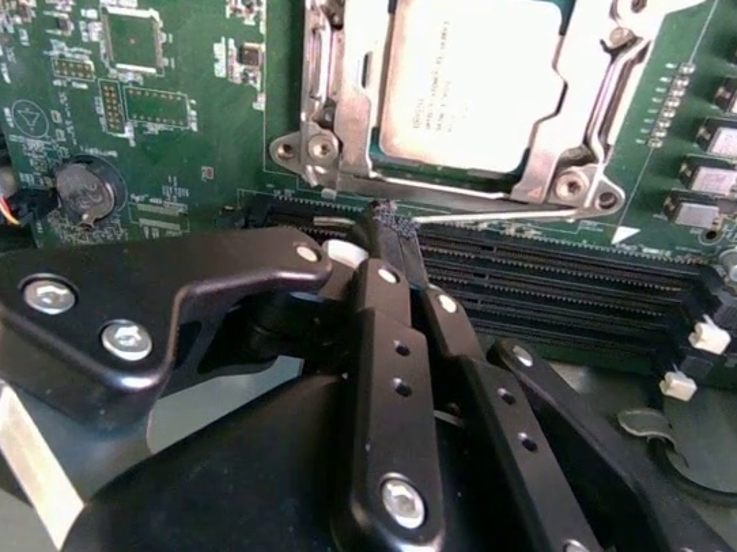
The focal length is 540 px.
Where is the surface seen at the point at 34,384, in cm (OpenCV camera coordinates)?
(-4.3, 1.4, 6.7)

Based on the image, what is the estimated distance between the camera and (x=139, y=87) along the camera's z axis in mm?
155

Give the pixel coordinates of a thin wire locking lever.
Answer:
[520, 215]

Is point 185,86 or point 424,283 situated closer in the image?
point 424,283

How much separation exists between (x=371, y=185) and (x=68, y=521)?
0.392 feet

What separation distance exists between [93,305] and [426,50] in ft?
0.323

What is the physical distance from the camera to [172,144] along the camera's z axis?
0.538 feet

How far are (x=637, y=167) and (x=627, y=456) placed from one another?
84mm

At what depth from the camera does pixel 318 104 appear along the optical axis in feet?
0.475

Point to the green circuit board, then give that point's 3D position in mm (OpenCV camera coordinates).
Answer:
(154,99), at (-64, -53, 156)

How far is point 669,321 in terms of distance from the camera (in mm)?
171

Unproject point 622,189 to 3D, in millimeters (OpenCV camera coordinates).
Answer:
(71, -24, 154)

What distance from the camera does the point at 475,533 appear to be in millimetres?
74

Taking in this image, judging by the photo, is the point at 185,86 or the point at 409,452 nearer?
the point at 409,452

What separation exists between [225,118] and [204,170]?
0.019 meters

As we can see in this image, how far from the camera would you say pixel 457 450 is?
0.290 feet

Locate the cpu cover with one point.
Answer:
(594, 30)

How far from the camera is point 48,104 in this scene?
6.37 inches

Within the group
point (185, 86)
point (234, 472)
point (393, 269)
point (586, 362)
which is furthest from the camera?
point (586, 362)

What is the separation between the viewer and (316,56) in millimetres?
138
